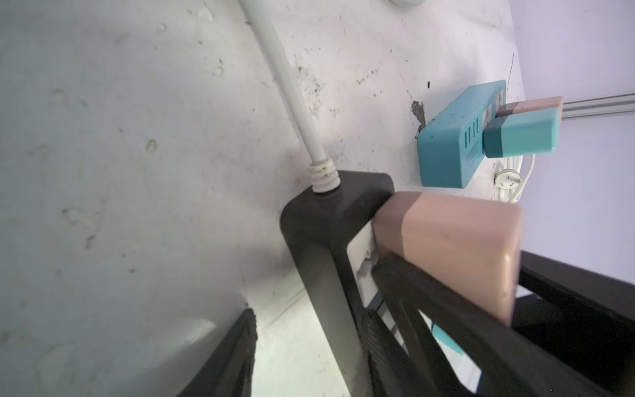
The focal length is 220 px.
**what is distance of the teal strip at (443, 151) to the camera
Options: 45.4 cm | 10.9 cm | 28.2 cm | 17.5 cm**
17.5 cm

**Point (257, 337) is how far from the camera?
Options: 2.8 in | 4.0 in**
4.0 in

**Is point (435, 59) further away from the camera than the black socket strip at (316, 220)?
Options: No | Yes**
Yes

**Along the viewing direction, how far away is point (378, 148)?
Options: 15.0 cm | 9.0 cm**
15.0 cm

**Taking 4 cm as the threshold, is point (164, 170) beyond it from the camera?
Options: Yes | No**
Yes

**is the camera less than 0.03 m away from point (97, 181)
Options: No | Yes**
No

